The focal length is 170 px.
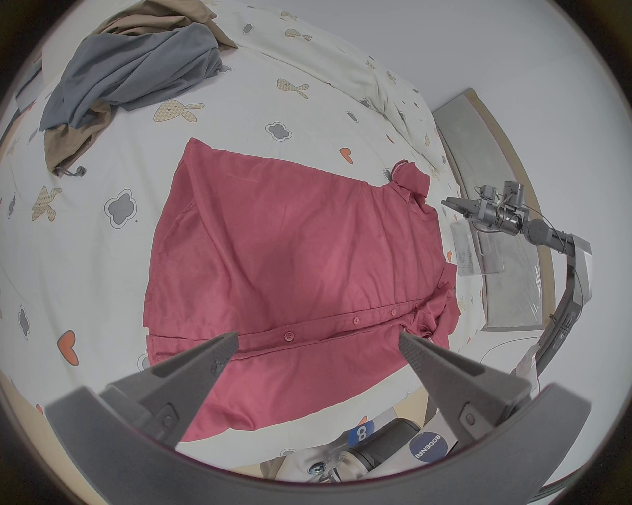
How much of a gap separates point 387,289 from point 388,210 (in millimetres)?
163

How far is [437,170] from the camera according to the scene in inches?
23.97

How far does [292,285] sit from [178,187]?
18.6 cm

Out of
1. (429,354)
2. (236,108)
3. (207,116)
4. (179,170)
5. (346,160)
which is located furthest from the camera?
(346,160)

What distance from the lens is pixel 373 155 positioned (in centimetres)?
37.2

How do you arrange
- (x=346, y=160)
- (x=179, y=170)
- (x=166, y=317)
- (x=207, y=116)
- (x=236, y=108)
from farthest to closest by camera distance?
(x=346, y=160) → (x=236, y=108) → (x=207, y=116) → (x=179, y=170) → (x=166, y=317)

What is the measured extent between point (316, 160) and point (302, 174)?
0.200 feet

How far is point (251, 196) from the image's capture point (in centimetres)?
20.4

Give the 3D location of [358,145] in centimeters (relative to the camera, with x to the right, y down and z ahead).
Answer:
(9.9, -25.2, 35.2)

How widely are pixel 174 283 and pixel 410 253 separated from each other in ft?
1.337

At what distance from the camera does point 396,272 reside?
31.8 cm

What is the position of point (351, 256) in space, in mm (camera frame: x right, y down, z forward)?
(56, 5, 268)

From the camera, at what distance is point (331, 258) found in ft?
0.813

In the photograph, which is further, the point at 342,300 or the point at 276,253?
the point at 342,300

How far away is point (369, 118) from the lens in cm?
41.9

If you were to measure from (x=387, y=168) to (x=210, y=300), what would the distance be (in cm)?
46.0

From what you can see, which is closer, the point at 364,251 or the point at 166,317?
the point at 166,317

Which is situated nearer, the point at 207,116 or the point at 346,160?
the point at 207,116

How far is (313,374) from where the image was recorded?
182 millimetres

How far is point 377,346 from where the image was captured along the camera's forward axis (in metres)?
0.250

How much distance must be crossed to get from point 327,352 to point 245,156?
11.41 inches

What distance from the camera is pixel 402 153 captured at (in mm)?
461

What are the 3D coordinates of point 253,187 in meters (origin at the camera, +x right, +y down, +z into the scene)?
(-0.081, -0.086, 0.208)
